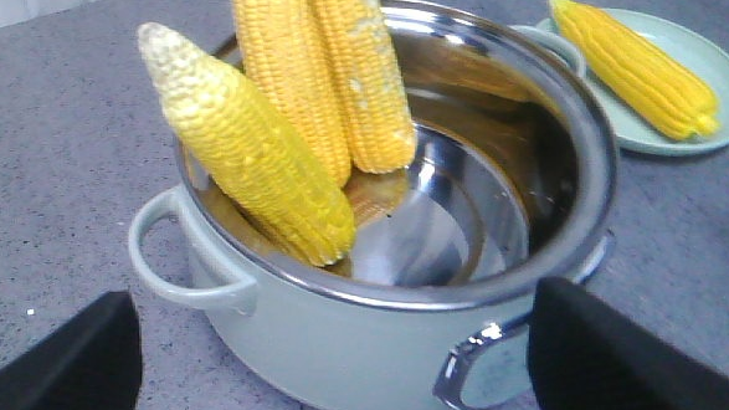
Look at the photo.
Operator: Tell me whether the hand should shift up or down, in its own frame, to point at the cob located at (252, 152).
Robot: Down.
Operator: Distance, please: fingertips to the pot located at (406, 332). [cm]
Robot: 15.7 centimeters.
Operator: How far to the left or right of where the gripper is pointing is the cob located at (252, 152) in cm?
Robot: Left by 3.4 centimeters.
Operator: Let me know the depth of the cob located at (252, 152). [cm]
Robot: 27.5 centimeters.
